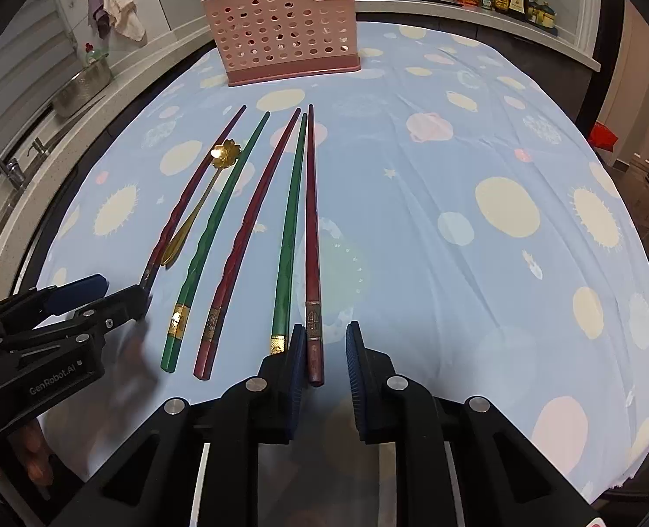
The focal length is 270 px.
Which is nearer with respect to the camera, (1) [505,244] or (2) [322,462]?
(2) [322,462]

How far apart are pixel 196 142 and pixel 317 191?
0.157 metres

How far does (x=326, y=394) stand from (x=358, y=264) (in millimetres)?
68

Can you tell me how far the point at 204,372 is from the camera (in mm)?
120

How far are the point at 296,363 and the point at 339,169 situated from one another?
0.444ft

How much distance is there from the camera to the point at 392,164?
177mm

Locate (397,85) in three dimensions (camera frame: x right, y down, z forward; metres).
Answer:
(0.079, -0.194, 0.240)

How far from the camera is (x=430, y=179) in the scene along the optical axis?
166 mm

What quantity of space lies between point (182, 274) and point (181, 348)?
0.159 ft

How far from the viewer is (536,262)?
0.417ft

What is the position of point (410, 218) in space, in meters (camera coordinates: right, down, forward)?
(0.051, -0.027, 0.152)

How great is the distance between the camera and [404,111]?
21.1cm

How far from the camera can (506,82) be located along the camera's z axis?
252mm

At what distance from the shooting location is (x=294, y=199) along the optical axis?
0.560 ft

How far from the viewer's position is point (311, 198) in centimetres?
16.9

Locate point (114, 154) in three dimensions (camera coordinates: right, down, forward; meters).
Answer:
(-0.291, -0.152, 0.266)

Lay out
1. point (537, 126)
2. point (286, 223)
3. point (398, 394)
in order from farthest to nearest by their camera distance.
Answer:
point (537, 126)
point (286, 223)
point (398, 394)

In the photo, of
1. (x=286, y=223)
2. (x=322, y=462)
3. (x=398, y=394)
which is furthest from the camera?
(x=286, y=223)

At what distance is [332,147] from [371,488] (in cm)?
21.6

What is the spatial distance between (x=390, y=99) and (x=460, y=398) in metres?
0.254

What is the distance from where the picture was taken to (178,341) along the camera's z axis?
131 mm

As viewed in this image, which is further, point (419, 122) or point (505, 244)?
point (419, 122)

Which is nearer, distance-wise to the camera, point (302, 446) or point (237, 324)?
point (302, 446)
